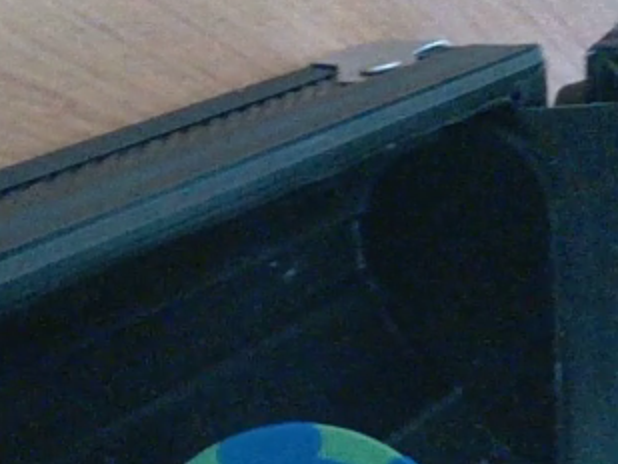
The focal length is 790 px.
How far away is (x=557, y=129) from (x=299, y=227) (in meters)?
0.04

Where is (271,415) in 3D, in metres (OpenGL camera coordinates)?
(-0.006, -0.030, -0.127)

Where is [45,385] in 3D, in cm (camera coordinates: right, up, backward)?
(-3.4, -2.0, -10.2)

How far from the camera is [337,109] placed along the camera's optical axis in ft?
0.31

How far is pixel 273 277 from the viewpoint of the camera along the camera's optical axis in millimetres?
124

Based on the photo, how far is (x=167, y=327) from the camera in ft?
0.37

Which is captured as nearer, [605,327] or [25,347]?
[25,347]

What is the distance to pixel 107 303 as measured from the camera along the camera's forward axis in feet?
0.34

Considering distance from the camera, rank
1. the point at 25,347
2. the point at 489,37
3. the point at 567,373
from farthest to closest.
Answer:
the point at 489,37, the point at 567,373, the point at 25,347

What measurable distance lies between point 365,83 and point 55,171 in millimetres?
41

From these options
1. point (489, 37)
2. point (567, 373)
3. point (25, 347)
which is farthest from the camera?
point (489, 37)

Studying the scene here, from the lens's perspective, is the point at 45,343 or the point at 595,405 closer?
the point at 45,343

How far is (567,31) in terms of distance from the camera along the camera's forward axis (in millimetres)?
163

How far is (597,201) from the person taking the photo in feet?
0.36

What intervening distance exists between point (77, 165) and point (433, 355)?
0.236 ft

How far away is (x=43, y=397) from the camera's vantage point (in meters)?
0.10

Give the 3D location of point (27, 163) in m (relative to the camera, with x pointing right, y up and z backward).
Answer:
(-0.035, 0.009, -0.097)

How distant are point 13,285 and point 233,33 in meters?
0.06

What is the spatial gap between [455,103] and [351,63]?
0.03 meters

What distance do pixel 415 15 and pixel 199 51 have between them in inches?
1.72

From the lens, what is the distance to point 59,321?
0.10 meters

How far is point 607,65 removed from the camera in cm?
10.7

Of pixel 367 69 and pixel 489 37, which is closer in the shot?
pixel 367 69
